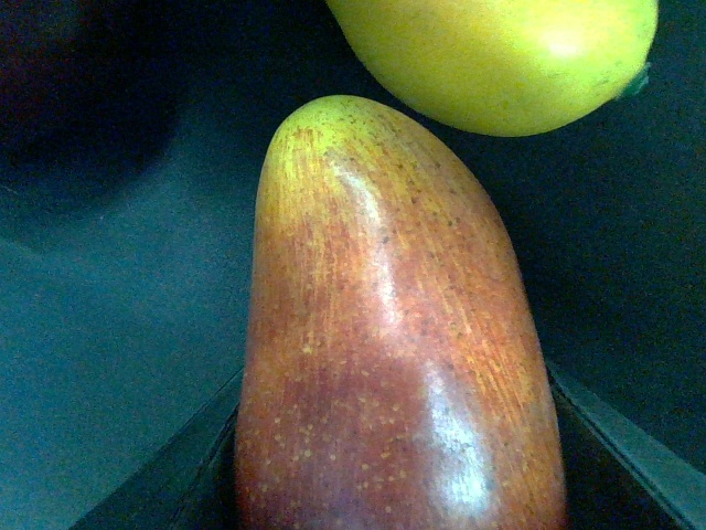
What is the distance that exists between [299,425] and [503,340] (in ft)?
0.112

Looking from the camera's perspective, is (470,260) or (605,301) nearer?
(470,260)

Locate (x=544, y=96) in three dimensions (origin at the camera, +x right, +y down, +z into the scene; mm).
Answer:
(39, -36, 90)

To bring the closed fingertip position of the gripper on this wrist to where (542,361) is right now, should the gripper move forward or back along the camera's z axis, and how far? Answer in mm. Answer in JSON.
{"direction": "back", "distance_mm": 24}

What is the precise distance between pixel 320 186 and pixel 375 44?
0.044 meters

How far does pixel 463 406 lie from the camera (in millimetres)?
63

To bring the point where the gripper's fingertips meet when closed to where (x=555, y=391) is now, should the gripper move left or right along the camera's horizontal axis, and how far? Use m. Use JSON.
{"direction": "right", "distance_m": 0.029}

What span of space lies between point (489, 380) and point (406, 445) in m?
0.016

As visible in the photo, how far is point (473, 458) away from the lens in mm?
62

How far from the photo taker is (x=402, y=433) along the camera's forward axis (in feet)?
0.202

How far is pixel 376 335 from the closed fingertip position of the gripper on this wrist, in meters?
0.038

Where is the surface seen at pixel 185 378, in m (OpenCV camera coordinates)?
(-0.048, 0.031, 0.124)

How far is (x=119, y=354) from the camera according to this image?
4.88 inches

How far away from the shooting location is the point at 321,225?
71 mm

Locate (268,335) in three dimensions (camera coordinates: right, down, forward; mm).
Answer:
(-14, 10, 71)

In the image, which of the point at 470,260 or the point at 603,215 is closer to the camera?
the point at 470,260

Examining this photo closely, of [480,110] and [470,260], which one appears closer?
[470,260]

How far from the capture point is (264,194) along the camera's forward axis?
3.21 inches

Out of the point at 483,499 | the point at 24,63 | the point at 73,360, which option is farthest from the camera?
the point at 73,360

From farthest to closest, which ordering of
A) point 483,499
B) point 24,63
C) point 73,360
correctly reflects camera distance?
point 73,360 → point 24,63 → point 483,499

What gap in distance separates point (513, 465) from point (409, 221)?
0.130ft

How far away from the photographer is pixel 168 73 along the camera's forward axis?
0.424 ft

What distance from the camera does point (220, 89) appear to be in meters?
0.134

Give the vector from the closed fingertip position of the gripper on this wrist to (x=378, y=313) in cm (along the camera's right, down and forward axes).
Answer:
(-0.4, -1.6, -3.5)

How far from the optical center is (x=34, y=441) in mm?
118

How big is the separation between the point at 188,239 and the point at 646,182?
141 mm

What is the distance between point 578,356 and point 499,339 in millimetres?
75
